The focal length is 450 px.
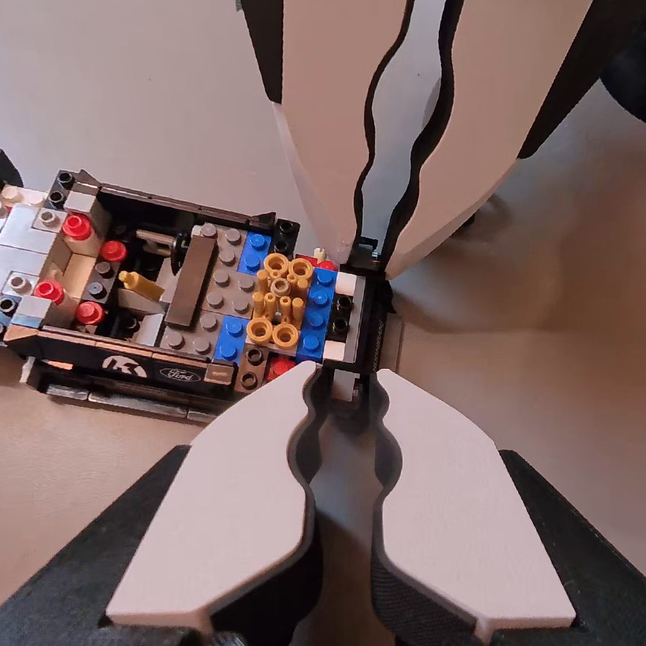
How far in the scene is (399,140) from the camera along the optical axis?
21.9 cm

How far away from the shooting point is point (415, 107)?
229 mm

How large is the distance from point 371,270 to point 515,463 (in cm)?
8.7

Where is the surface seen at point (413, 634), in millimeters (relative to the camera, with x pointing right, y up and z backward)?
(15, -49, -63)

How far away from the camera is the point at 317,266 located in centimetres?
16.5

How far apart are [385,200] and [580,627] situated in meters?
0.175

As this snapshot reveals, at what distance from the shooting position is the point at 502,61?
0.371 ft

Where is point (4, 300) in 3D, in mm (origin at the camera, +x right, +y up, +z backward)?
(-93, 5, -143)

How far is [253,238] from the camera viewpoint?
16.0 centimetres

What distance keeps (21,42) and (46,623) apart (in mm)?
253

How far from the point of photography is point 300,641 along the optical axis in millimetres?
122

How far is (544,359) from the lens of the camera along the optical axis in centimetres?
17.0

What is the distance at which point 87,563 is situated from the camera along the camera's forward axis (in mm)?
66

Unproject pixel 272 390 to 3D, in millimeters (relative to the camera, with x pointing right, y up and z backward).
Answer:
(-12, -17, -111)

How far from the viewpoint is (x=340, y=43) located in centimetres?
11.5
